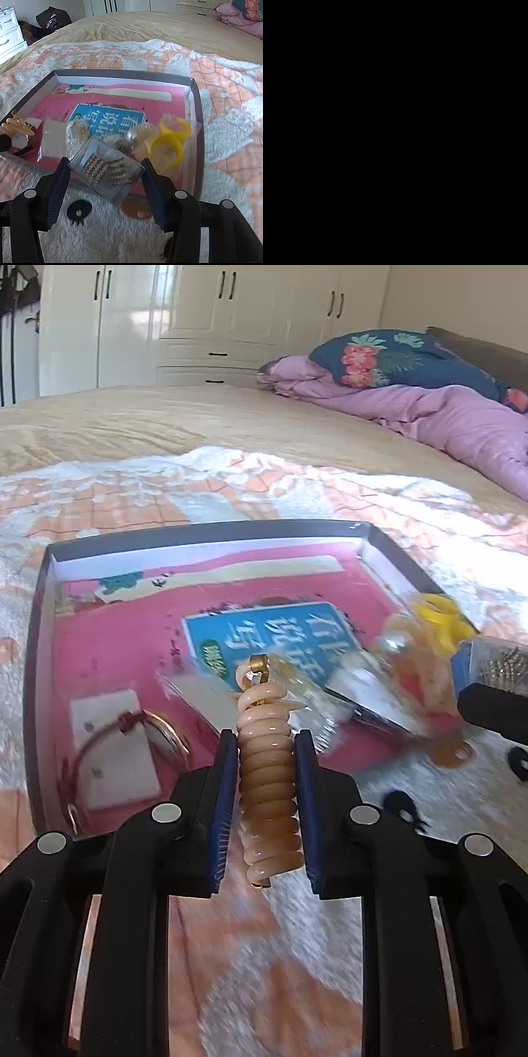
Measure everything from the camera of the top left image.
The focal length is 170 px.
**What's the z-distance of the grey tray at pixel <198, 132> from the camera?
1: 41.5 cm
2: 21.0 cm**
2: 21.0 cm

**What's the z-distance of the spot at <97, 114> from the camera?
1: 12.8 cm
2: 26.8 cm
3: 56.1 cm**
2: 26.8 cm

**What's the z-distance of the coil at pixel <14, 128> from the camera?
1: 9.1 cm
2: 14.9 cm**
2: 14.9 cm

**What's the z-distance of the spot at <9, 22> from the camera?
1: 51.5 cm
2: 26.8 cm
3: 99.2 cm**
3: 99.2 cm

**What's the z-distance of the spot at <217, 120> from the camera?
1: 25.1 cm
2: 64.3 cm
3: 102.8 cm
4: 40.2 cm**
1: 25.1 cm

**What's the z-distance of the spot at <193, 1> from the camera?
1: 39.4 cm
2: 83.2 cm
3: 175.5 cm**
3: 175.5 cm

